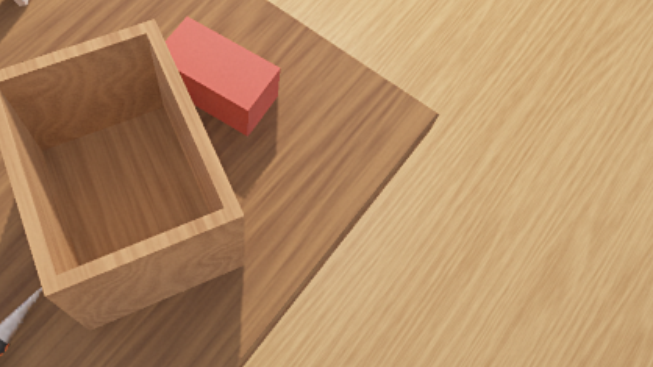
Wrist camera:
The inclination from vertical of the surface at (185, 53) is 90 deg.
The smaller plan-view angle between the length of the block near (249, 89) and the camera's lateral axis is 30 deg.
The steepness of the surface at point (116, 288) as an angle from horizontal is 90 deg.
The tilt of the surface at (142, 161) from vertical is 90 deg.
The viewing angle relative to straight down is 24 deg.
